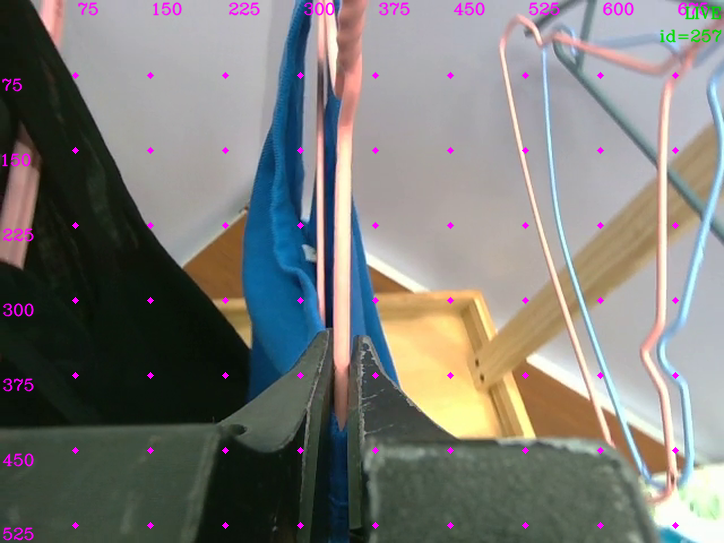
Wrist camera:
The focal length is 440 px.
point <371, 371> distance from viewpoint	109 mm
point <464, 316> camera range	680 mm
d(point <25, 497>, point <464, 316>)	674 mm
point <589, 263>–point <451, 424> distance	284 mm
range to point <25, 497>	31 mm
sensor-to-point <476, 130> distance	533 mm
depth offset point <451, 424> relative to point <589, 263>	162 mm
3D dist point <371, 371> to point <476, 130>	486 mm
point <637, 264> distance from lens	382 mm
